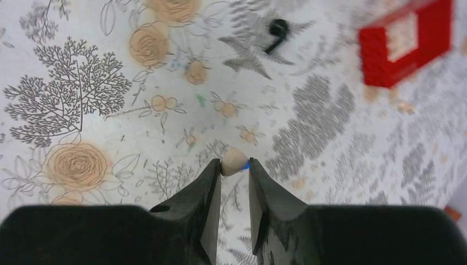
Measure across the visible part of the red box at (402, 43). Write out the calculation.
Physical size ≈ 10.1 cm
Opposite edges: (362, 65), (451, 17)
Size in pixels = √((451 − 362)² + (65 − 17)²) = 101 px
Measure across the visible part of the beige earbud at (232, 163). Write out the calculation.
Physical size ≈ 1.2 cm
Opposite edges: (224, 155), (239, 170)
Size in pixels = √((239 − 224)² + (170 − 155)²) = 21 px
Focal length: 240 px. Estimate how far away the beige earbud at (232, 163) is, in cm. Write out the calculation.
Depth = focal length × physical size ÷ size in pixels = 240 × 1.2 ÷ 21 = 13.7 cm
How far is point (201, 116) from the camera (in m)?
0.208
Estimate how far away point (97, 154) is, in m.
0.184
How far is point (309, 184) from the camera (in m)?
0.288
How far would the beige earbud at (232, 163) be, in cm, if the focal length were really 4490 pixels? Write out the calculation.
Depth = focal length × physical size ÷ size in pixels = 4490 × 1.2 ÷ 21 = 256.6 cm
